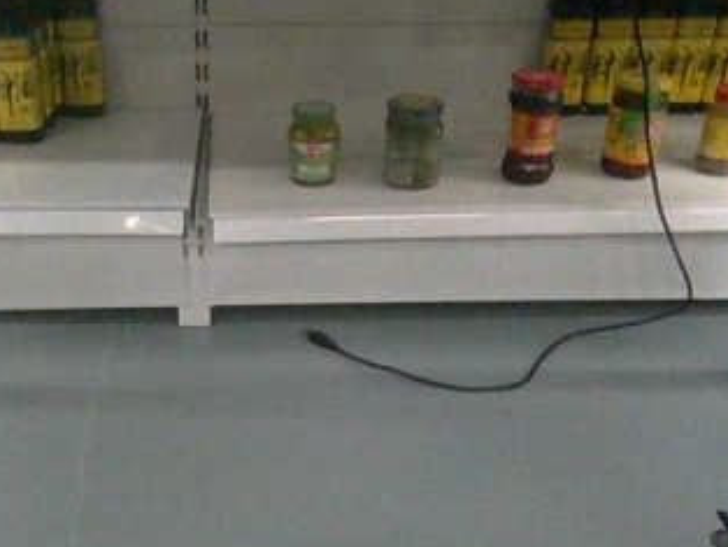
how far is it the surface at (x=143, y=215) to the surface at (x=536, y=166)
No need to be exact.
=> Approximately 0.5 m
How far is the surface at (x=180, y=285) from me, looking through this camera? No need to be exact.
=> Approximately 1.2 m
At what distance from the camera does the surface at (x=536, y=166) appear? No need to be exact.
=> Approximately 1.2 m
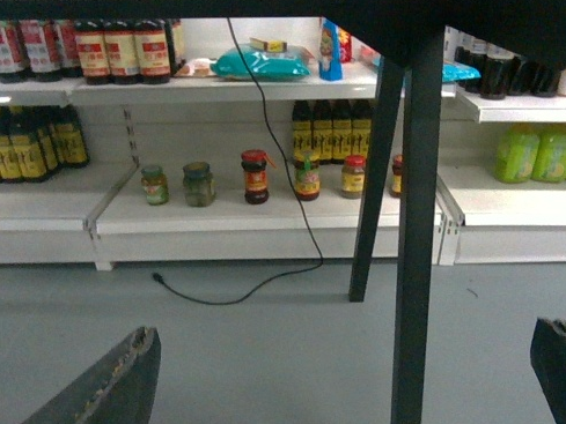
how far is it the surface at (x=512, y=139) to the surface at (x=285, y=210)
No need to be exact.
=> Approximately 0.7 m
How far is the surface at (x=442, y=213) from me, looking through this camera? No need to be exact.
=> Approximately 1.2 m
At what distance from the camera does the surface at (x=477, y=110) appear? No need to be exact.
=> Approximately 1.1 m
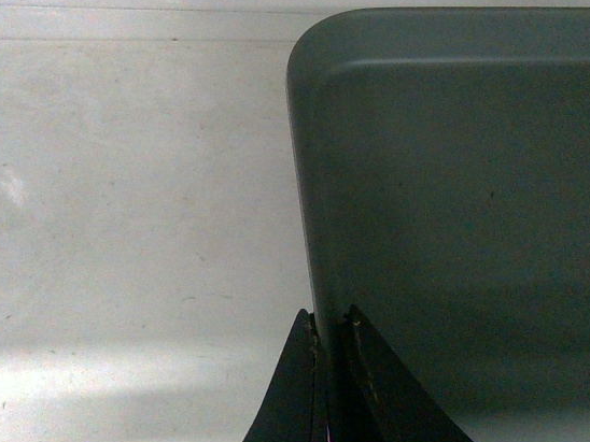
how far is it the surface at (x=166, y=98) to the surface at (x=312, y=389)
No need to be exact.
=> Approximately 0.2 m
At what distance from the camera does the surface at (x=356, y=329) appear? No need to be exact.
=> Approximately 0.1 m
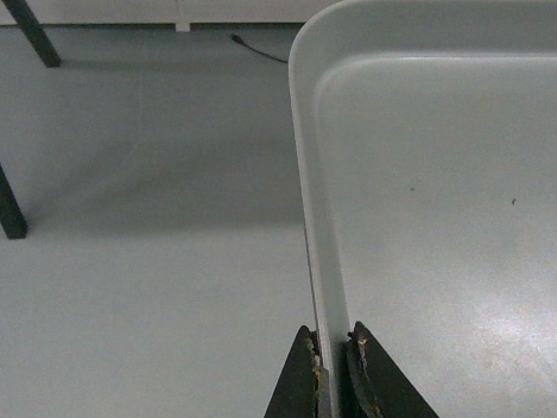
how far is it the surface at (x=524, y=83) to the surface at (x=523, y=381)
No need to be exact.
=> Approximately 0.1 m
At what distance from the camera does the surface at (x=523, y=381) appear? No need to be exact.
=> Approximately 0.1 m
